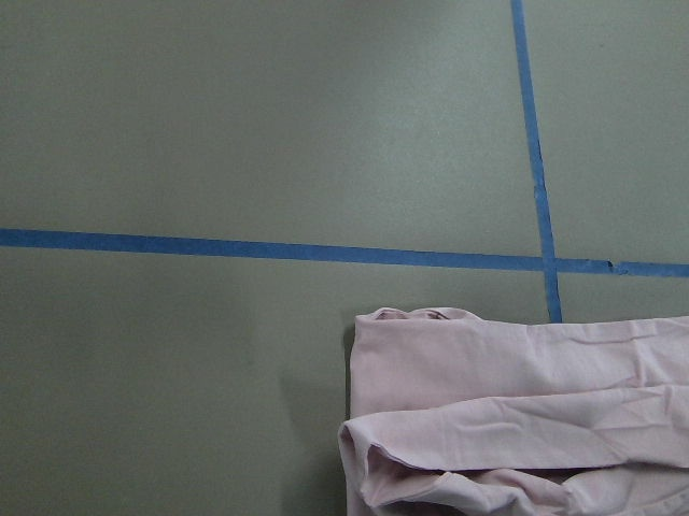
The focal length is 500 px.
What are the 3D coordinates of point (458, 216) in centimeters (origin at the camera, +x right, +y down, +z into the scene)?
(7.6, -3.0, 33.6)

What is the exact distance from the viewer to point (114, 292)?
0.917 ft

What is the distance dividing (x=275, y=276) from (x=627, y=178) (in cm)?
27.4

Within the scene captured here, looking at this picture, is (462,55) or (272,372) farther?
(462,55)

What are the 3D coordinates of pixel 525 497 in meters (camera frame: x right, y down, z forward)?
(0.101, 0.132, 0.278)

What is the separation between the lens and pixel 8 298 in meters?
0.27

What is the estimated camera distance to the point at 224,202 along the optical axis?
1.002ft

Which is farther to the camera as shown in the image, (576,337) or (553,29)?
(553,29)

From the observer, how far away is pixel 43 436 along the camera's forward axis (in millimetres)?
255

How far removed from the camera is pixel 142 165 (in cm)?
30.2

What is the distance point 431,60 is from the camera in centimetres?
36.4

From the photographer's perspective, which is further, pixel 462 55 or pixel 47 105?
pixel 462 55

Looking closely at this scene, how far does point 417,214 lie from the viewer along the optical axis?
1.083 ft

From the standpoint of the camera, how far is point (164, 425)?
268 millimetres

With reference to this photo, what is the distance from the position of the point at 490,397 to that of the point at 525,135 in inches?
7.49

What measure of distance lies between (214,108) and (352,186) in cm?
10.1

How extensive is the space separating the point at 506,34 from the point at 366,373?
281mm

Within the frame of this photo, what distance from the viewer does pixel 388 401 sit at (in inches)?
11.58

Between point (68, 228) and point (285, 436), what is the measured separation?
6.71 inches

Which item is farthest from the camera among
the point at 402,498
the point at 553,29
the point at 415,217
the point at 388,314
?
the point at 553,29

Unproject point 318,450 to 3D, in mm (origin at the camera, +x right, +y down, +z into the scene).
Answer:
(-15, 107, 281)

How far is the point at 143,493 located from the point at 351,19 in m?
0.33

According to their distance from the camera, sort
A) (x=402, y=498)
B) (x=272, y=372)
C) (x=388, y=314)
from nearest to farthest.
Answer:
(x=402, y=498), (x=272, y=372), (x=388, y=314)
